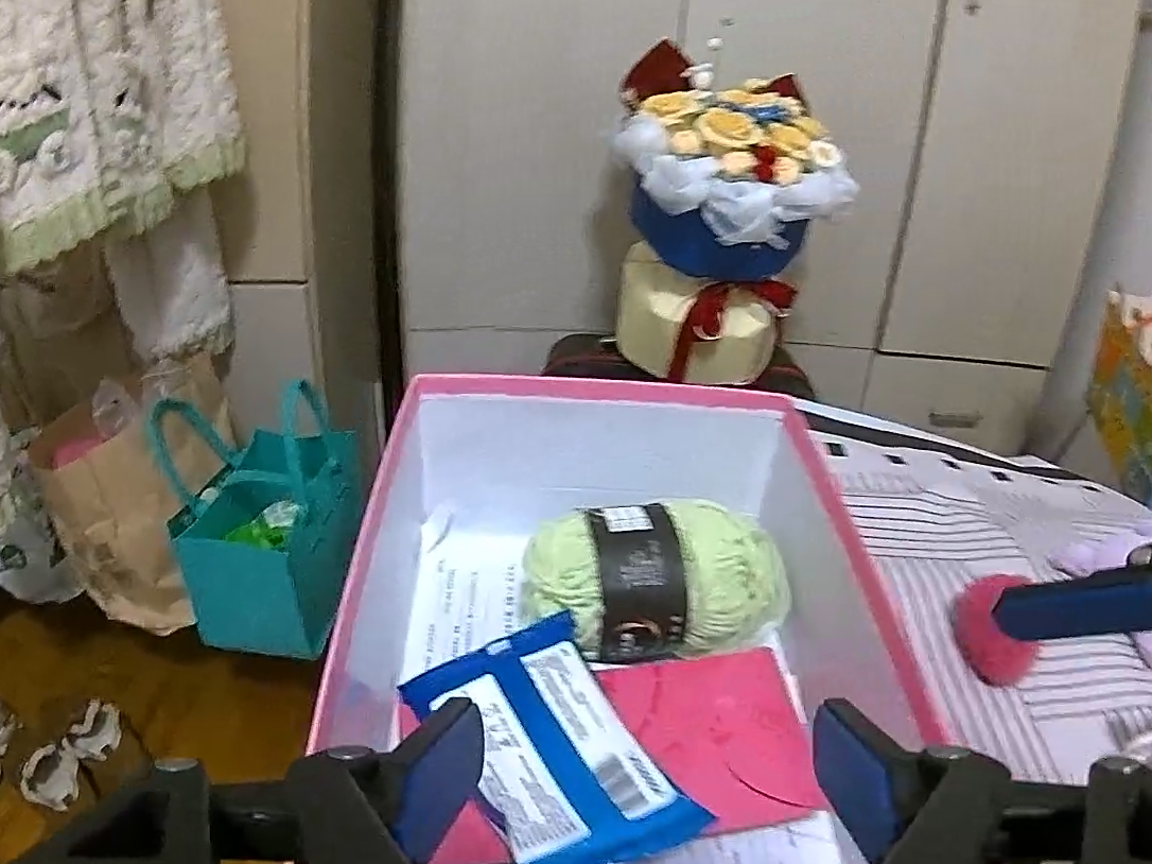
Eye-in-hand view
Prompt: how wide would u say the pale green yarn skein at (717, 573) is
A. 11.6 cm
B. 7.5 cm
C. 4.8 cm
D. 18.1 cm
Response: B

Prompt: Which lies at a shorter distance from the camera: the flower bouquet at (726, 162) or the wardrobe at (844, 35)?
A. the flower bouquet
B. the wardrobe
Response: A

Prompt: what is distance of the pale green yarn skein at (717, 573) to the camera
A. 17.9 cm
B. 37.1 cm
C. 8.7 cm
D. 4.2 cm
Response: B

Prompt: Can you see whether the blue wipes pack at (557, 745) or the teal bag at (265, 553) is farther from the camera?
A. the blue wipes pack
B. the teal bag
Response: B

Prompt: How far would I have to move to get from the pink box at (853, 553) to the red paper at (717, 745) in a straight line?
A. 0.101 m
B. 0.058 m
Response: A

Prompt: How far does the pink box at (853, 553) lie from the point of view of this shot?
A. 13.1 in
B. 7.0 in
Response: A

